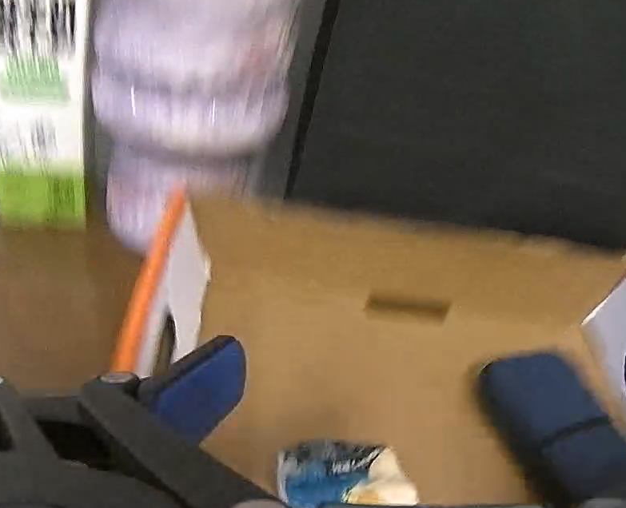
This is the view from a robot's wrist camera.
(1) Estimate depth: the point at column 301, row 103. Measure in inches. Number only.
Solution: 15.7
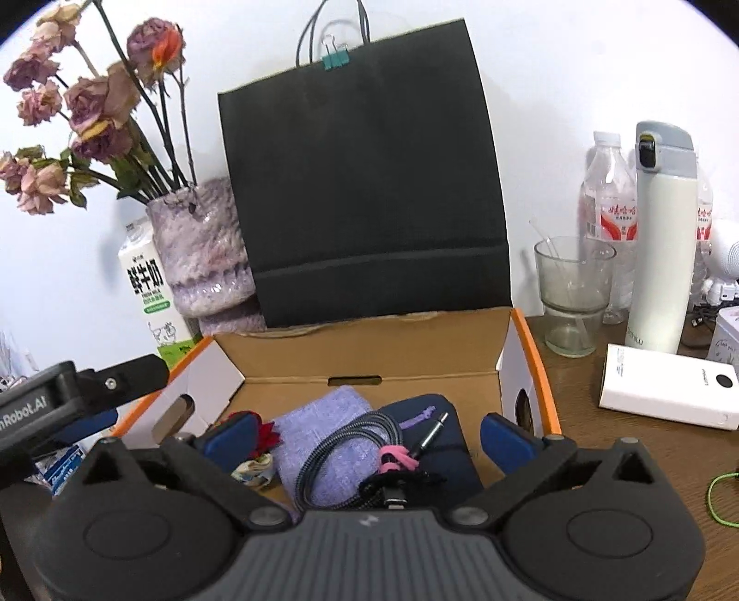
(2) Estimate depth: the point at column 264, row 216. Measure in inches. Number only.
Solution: 12.4
